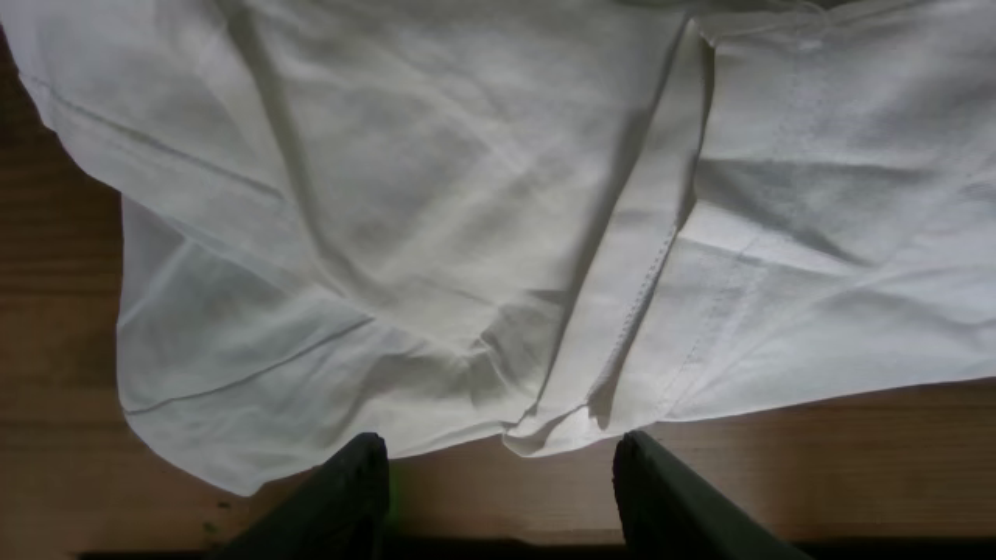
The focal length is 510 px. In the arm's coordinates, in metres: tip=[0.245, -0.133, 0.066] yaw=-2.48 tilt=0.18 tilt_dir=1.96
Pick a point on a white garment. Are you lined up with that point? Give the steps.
White garment: at (371, 154)
Going straight down, the gripper lands at: (511, 242)
Offset right in the picture ≈ -0.040 m
Offset up in the picture ≈ 0.029 m
Picture right, in the arm's axes = (cos(yaw), sin(yaw)) = (cos(-2.48), sin(-2.48)) = (-0.789, -0.614)
Picture up, in the arm's axes = (-sin(yaw), cos(yaw)) = (0.614, -0.789)
Move = offset right × picture right + offset up × picture up = -0.040 × (-0.789, -0.614) + 0.029 × (0.614, -0.789) = (0.049, 0.002) m
New position = tip + move = (0.245, -0.133) + (0.049, 0.002) = (0.294, -0.131) m
Distance to move = √(0.049² + 0.002²) = 0.049 m
Lined up (within 0.02 m)? 0.049 ≥ 0.02, so no
